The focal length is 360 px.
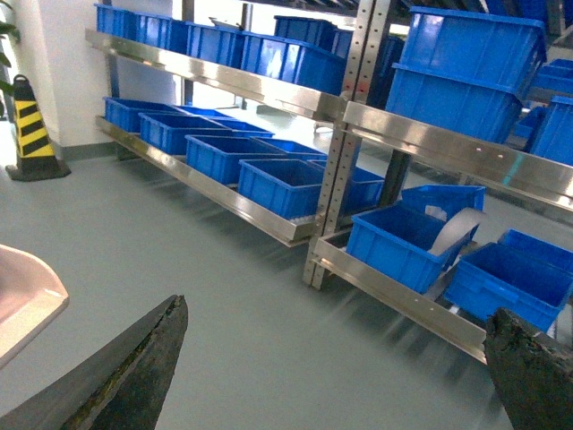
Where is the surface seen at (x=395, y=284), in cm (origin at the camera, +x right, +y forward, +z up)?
(36.2, 127.9, -22.2)

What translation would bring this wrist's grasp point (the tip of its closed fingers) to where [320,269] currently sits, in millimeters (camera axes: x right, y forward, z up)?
(114, 1588, -198)

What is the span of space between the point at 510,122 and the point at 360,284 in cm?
73.3

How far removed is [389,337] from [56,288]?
1500 mm

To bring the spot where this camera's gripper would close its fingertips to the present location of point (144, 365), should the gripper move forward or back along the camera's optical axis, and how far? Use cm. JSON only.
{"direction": "back", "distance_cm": 2.2}

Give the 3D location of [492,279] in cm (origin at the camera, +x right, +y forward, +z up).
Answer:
(65.1, 116.8, -18.9)

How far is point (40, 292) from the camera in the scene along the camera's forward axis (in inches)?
9.88

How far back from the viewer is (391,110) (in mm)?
1161

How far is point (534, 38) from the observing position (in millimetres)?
920

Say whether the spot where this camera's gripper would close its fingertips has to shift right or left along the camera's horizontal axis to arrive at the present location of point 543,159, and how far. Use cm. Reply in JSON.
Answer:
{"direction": "right", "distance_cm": 60.7}

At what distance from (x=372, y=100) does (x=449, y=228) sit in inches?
26.12

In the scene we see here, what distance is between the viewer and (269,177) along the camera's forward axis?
159.7 centimetres

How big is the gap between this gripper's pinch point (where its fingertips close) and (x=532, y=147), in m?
1.084

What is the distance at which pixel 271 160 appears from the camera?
1900 millimetres

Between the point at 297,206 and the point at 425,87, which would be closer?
the point at 425,87

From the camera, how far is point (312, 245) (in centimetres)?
163.6

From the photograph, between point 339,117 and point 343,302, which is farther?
point 343,302

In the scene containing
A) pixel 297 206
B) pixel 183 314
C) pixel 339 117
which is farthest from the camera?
pixel 297 206

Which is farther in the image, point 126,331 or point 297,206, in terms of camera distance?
point 297,206

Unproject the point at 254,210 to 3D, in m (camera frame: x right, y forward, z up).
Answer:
(-0.181, 1.663, 0.052)

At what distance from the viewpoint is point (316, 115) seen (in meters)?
1.317

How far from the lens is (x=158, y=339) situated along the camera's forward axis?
84 mm

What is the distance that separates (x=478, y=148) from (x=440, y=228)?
2.347ft

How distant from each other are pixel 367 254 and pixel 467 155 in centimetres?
51.7

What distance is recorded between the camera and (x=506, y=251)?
59.45 inches

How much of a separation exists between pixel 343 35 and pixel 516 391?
191.8 centimetres

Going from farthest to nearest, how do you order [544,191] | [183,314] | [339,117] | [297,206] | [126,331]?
[297,206] > [339,117] > [544,191] > [183,314] > [126,331]
